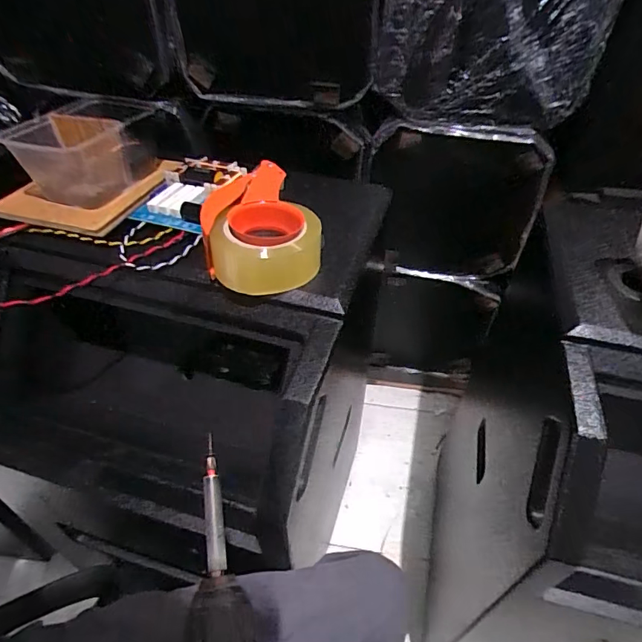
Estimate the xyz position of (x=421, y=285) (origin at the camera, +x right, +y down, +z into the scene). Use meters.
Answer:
(0.249, -0.087, 1.126)

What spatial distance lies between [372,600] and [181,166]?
584mm

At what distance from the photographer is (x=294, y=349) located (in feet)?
1.664

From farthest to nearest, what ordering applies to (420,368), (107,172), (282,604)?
1. (420,368)
2. (107,172)
3. (282,604)

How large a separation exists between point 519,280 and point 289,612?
0.893m

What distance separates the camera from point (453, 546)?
0.982 meters

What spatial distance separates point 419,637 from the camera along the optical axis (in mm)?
854

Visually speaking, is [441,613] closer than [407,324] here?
Yes

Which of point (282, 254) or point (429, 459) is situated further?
point (429, 459)

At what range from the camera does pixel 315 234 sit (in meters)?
0.489

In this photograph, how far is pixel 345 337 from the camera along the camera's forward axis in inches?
49.84

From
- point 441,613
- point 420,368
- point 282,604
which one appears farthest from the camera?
point 420,368

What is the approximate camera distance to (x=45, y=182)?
0.581m

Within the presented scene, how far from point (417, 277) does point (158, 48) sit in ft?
2.319

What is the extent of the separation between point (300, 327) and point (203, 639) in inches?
12.01

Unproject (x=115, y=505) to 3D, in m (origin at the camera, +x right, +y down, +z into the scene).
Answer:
(-0.236, 0.211, 0.516)

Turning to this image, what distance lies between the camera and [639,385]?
0.469 m

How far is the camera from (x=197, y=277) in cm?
51.9

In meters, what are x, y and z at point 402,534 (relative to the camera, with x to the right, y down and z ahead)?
(0.183, 0.479, 1.005)

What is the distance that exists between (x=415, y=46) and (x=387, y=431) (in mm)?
873

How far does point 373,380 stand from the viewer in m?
1.315

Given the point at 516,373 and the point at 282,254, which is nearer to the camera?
the point at 282,254

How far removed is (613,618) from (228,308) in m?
0.513
